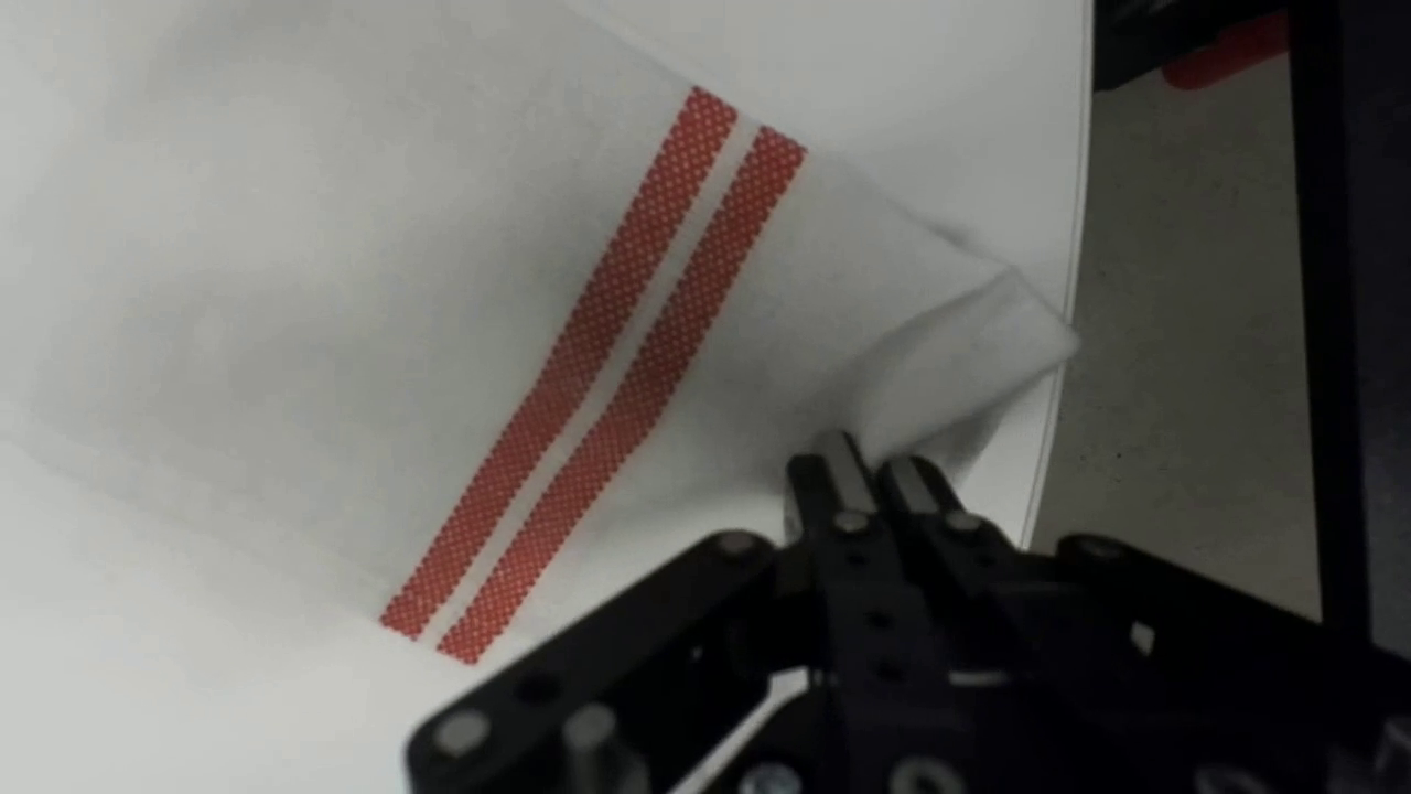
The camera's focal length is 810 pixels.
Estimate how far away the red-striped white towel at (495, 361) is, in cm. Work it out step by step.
True size ≈ 14.2 cm
Edges: (358, 605), (659, 70)
Size in the image = √((659 − 358)² + (605 − 70)²) = 614 px
Distance from the camera = focal length × true size ÷ size in the image = 810 × 14.2 ÷ 614 = 18.7 cm
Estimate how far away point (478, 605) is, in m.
0.19
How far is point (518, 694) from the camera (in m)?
0.09
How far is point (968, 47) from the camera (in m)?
0.17
